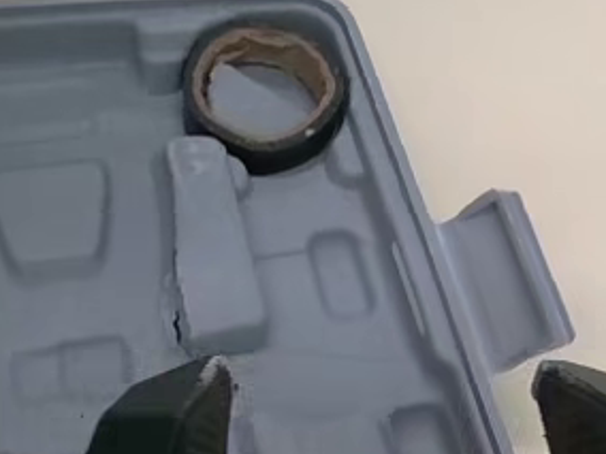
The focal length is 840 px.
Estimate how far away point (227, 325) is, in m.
0.186
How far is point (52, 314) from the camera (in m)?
0.185
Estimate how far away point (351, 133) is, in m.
0.217
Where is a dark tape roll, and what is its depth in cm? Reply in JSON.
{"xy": [244, 43], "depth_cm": 22.2}
